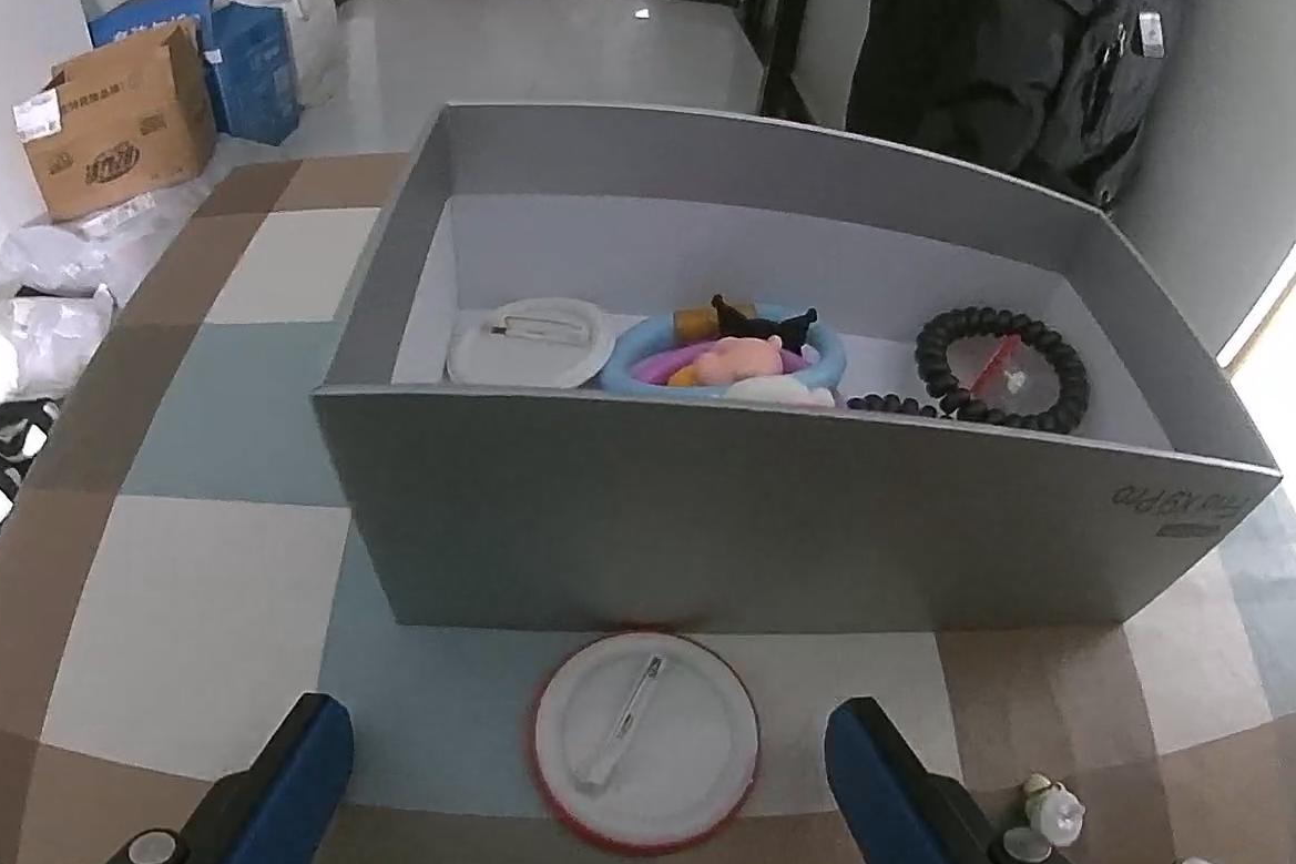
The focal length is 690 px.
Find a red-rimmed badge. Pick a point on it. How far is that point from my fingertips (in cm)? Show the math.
Where the fingertips would meet: pixel (583, 709), depth ~ 13.1 cm
Red-rimmed badge: pixel (645, 751), depth ~ 11.5 cm
Ahead = object depth - fingertip depth = 11.5 - 13.1 = -1.6 cm
Right of the fingertips ~ 1.1 cm
Down from the fingertips ~ 0.4 cm
Distance = sqrt(ahead**2 + right**2 + down**2) = sqrt((-1.6)**2 + 1.1**2 + 0.4**2) = 2.0 cm
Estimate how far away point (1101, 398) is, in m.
0.147
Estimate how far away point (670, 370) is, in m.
0.156
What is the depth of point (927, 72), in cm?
35.9
